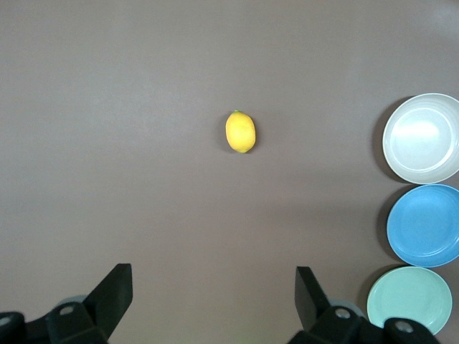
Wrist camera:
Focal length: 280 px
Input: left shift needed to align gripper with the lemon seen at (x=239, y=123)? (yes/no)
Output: No
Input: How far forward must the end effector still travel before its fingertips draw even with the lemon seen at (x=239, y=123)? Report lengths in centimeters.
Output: 42.4
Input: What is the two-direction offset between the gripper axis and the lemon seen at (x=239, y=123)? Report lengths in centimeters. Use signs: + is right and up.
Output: 2.6, 13.2
